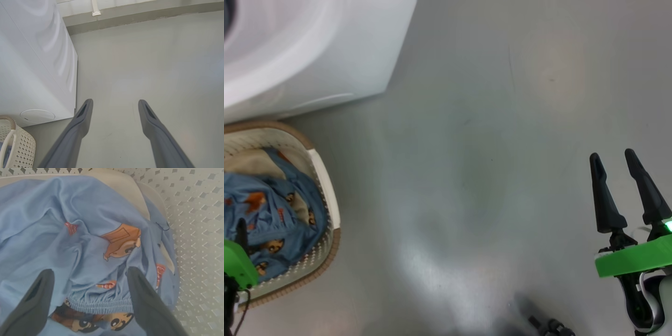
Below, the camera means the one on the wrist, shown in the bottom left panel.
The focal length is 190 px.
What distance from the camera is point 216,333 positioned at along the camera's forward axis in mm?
165

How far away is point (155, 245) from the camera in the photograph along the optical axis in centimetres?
15.2

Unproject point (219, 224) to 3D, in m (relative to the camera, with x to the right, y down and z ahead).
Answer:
(0.088, -0.023, 0.163)

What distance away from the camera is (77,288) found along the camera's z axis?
5.26 inches

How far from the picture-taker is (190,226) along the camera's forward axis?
0.190 m

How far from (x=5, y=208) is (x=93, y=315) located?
108mm

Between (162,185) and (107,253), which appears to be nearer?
(107,253)

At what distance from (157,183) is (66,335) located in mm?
162

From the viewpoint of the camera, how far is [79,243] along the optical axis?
0.137m

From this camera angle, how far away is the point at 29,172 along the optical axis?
0.179m

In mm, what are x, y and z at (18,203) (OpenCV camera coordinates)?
(-71, -37, 138)

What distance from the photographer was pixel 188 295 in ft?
0.658

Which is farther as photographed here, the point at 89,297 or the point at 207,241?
the point at 207,241

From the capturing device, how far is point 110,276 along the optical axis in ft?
0.452

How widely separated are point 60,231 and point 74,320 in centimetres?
6.8

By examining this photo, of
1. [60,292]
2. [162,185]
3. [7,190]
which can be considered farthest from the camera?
[162,185]

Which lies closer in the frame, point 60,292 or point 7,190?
point 60,292

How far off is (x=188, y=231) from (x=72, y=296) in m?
0.129

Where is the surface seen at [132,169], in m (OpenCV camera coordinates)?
(0.020, -0.081, 0.183)

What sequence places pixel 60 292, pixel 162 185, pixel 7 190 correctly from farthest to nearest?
1. pixel 162 185
2. pixel 7 190
3. pixel 60 292

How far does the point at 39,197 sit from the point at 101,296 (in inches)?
3.39

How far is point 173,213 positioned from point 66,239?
0.120 m

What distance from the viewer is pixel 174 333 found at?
67 mm
